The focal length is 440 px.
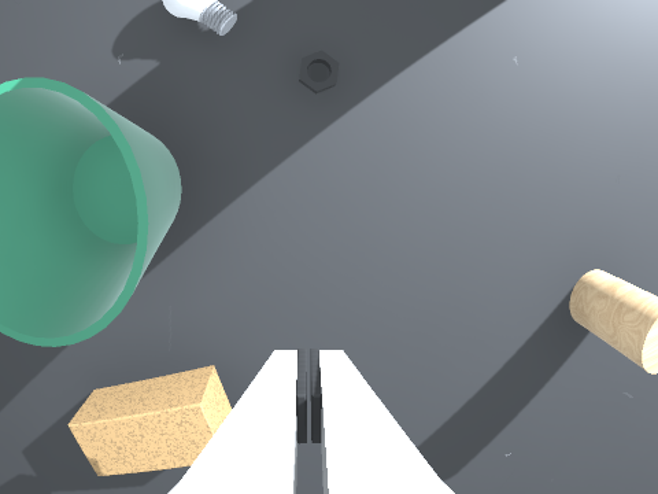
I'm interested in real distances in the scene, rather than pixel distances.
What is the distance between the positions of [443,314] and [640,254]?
134 mm

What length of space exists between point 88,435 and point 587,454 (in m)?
0.314

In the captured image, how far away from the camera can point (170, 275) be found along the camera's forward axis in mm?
199

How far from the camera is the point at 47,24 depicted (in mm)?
165

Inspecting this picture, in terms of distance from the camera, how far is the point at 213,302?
204 millimetres

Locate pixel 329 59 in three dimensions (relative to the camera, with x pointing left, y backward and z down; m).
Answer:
(-0.001, -0.175, -0.080)

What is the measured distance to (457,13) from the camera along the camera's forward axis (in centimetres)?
18.2

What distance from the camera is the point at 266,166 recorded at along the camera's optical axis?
19.2 centimetres

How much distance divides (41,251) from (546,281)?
242 mm

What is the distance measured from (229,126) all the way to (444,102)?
9.9cm

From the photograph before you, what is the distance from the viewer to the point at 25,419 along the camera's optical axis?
0.693ft

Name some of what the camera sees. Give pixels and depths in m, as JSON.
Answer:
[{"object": "cylinder", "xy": [629, 320], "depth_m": 0.170}, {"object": "box", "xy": [151, 421], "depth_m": 0.175}, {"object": "bulb", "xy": [203, 13], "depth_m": 0.160}, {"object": "cup", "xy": [50, 209], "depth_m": 0.164}]

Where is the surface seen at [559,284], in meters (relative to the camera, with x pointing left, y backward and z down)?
(-0.127, -0.217, 0.020)

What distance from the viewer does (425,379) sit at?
0.222m

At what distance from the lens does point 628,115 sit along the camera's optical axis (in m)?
0.199
